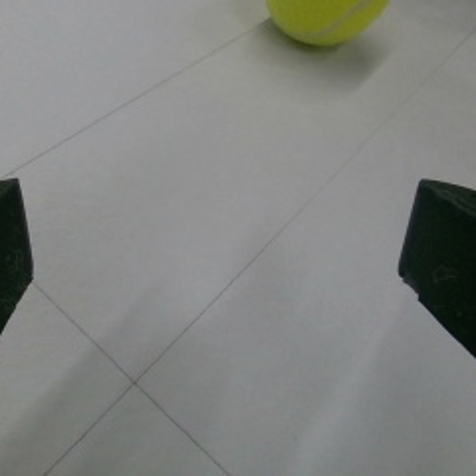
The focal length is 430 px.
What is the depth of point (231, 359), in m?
0.129
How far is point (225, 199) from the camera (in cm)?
16.6
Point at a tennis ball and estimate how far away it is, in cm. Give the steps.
Location: (320, 22)
Edge pixels: (276, 22), (371, 22)
Size in pixels = 371 - 276 = 95 px
True size ~ 4.7 cm
Depth = focal length * true size / size in pixels = 430 * 4.7 / 95 = 21.3 cm
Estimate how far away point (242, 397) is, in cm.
12.3
